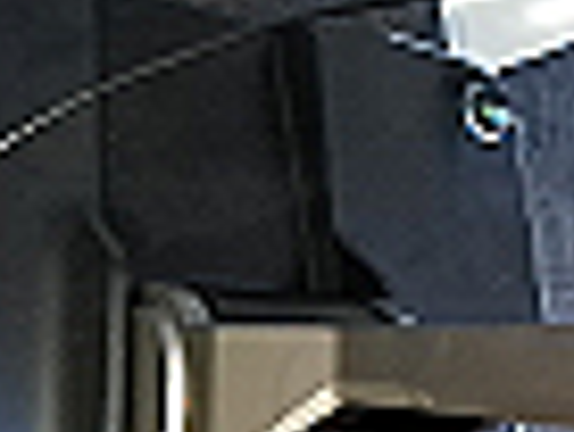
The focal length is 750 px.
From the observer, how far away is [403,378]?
279 mm

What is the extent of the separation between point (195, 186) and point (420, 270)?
19.5 cm

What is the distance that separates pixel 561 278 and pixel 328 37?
0.705 metres

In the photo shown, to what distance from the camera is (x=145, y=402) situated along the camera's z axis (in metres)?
0.385

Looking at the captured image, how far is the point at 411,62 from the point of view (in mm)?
680

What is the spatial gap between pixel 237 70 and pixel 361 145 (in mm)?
117

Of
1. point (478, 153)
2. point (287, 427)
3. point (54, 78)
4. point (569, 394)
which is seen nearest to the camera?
point (569, 394)

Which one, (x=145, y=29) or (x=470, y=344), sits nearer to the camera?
(x=470, y=344)

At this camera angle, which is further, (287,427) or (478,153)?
(478,153)

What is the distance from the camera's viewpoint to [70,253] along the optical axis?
1.420 feet

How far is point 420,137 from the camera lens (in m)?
0.662

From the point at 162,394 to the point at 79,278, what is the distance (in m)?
0.096

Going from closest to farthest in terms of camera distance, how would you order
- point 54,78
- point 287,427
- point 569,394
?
point 569,394, point 287,427, point 54,78

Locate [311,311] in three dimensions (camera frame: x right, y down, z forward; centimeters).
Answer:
(1.3, 5.6, 44.1)

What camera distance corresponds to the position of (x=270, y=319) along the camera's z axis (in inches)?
16.45

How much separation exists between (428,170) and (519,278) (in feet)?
0.420

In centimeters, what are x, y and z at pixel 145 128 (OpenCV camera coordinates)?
(-10.3, -6.4, 53.9)

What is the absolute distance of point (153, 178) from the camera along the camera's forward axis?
1.733 ft

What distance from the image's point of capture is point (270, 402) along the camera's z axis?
32.5 cm

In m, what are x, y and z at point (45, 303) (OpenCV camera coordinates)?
(-0.142, 0.051, 0.422)

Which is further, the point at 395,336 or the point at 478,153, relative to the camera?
the point at 478,153

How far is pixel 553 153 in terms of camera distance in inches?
47.67

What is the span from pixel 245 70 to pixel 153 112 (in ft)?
0.340
